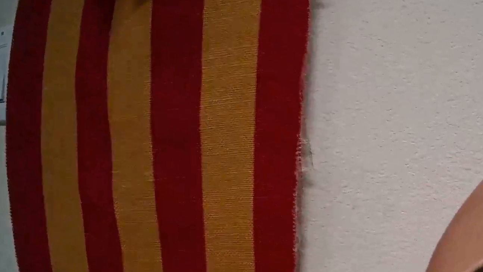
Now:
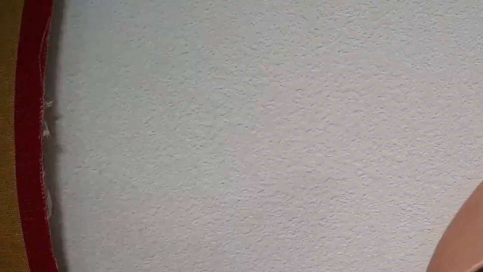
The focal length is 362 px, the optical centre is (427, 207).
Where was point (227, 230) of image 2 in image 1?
hidden
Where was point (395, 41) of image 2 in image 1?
out of view
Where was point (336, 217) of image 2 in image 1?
out of view
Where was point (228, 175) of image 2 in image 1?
hidden
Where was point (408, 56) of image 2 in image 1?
out of view
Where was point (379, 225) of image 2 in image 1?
out of view
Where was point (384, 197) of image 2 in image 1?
out of view
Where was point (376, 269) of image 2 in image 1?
out of view
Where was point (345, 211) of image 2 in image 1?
out of view
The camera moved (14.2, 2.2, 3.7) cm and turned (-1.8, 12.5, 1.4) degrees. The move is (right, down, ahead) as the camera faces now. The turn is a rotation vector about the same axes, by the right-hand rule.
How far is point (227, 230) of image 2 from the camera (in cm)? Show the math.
Same point in image 1: hidden, so can't triangulate
Estimated depth ~ 30.4 cm
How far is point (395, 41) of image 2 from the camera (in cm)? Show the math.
Same point in image 1: out of view, so can't triangulate
Estimated depth ~ 29.5 cm
